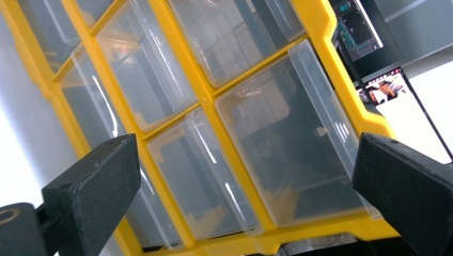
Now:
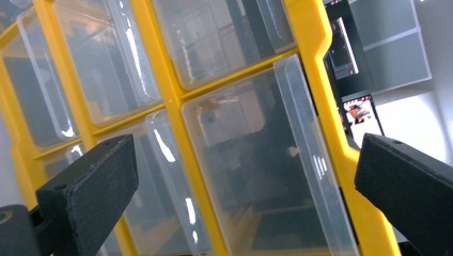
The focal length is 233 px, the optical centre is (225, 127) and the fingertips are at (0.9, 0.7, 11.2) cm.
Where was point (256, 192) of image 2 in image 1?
[292, 173]
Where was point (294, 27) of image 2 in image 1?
[301, 16]
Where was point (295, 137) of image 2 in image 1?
[316, 109]
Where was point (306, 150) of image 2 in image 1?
[327, 119]
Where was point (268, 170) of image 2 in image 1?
[300, 151]
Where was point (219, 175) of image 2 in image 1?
[258, 161]
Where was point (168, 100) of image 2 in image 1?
[202, 99]
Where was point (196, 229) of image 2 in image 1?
[243, 211]
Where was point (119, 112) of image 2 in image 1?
[159, 118]
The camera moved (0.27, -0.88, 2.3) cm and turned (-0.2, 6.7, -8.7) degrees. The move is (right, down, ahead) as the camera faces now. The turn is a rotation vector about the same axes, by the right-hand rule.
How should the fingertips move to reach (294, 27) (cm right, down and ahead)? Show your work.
Match in image 1: (301, 16)
Lens distortion: small
Without the rotation = (301, 16) rotated by (0.2, -6.7, 8.7) degrees = (287, 29)
Disparity in x = 287 - 294 = -7 px, too small to triangulate
Depth by eye ≈ 12.0 cm
Right of the camera = (x - centre x) · depth / focal length = (294 - 225) · 12.0 / 233 = 3.6 cm
Down from the camera = (y - centre y) · depth / focal length = (27 - 127) · 12.0 / 233 = -5.2 cm
From the fingertips = (right, down, depth) - fingertips = (3.6, -5.2, 12.0) - (0.9, 0.7, 11.2) = (2.7, -5.9, 0.8) cm
Is that point where the fingertips would close? no
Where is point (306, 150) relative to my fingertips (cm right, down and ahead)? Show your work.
Match in image 1: (327, 119)
Lens distortion: small
Without the rotation = (327, 119) rotated by (0.2, -6.7, 8.7) degrees = (296, 131)
Disparity in y = 131 - 150 = -19 px
Pixels from centre = 131 - 127 = 4 px
Depth = (focal length · move down - pixels from centre · move ahead) / disparity = (233 · (-0.88) - 4 · 2.3) / (-19) = (-205.04 - 9.2) / (-19) = -214.24 / (-19) = 11.3 cm
Right of the camera = (x - centre x) · depth / focal length = (306 - 225) · 11.3 / 233 = 3.9 cm
Down from the camera = (y - centre y) · depth / focal length = (150 - 127) · 11.3 / 233 = 1.1 cm
From the fingertips = (right, down, depth) - fingertips = (3.9, 1.1, 11.3) - (0.9, 0.7, 11.2) = (3.0, 0.4, 0.1) cm
Is that point where the fingertips would close? maybe
